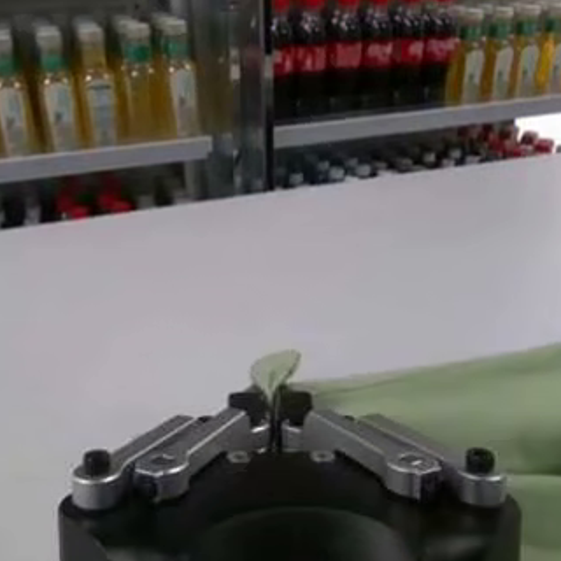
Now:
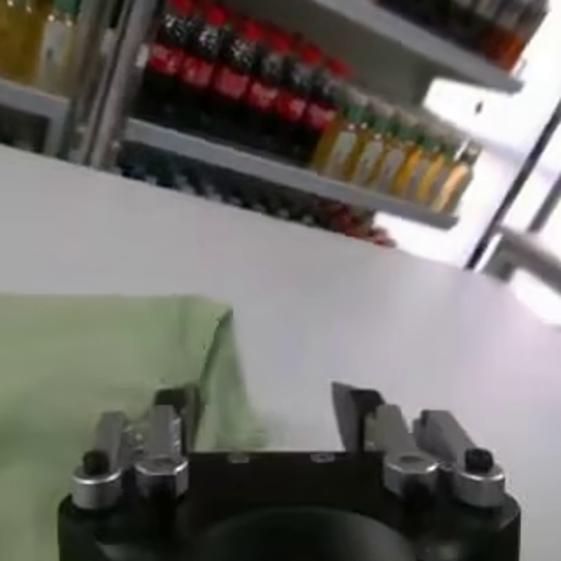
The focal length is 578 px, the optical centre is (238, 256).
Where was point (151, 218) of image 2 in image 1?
[399, 208]
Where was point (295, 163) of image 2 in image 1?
[430, 105]
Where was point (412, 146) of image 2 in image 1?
[543, 36]
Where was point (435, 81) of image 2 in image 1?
out of view
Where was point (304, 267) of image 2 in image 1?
[553, 198]
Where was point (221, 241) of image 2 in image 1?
[468, 204]
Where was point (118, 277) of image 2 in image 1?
[425, 272]
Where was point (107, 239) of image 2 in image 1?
[386, 242]
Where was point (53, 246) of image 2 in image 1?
[354, 266]
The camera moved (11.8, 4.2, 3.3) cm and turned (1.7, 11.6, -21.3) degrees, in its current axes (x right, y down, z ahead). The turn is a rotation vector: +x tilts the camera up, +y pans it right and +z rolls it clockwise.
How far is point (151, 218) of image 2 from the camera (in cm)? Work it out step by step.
Same point in image 1: (399, 208)
Lens distortion: small
Without the rotation = (399, 208) rotated by (-1.7, -11.6, 21.3) degrees = (284, 265)
Shift in x = 284 - 151 = 133 px
Pixels from centre = 284 - 238 = 46 px
Depth = (focal length × move right - pixels from centre × move ahead) / shift = (578 × 11.8 - 46 × 3.3) / 133 = (6820.4 - 151.8) / 133 = 6668.6 / 133 = 50.1 cm
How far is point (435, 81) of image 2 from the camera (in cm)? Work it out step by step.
Same point in image 1: out of view, so can't triangulate
Estimated depth ≈ 167.0 cm
